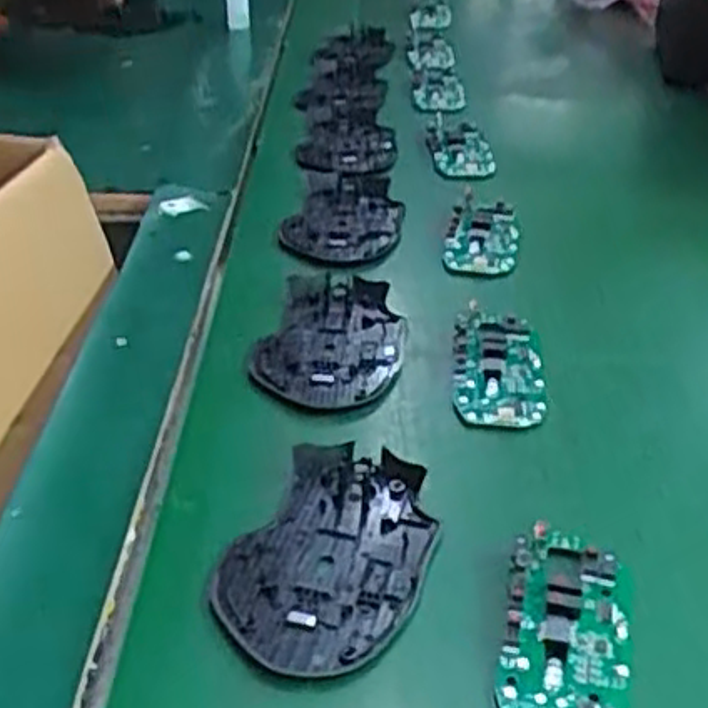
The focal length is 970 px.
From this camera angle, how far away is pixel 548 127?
757 millimetres

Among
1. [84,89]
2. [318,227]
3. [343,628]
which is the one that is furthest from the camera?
[84,89]

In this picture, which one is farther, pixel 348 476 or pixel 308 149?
pixel 308 149

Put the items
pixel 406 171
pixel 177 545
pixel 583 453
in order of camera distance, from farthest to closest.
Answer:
pixel 406 171 → pixel 583 453 → pixel 177 545

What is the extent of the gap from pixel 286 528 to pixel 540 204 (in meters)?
0.34

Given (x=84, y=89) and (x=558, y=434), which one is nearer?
(x=558, y=434)

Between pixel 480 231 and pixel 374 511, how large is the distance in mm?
245

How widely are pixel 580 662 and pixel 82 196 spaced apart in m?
0.33

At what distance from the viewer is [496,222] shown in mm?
603

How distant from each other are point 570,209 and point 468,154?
8.7 cm

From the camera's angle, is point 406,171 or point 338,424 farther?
point 406,171

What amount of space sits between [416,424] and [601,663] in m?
0.15

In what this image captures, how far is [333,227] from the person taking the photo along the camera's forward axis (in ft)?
1.93

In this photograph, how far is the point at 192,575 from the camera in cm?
37.6

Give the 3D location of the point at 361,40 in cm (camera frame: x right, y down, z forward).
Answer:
(0.6, -25.7, 80.4)

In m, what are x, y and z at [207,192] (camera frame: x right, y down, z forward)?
(-0.089, -0.098, 0.594)

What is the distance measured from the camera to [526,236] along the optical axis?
602 mm

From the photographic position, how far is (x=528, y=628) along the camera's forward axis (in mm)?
352

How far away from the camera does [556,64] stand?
3.202 ft

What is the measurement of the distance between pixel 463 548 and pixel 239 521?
9.1cm

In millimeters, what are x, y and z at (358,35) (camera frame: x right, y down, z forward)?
(3, -262, 806)

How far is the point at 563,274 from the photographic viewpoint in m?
0.57

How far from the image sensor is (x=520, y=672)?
1.107 ft
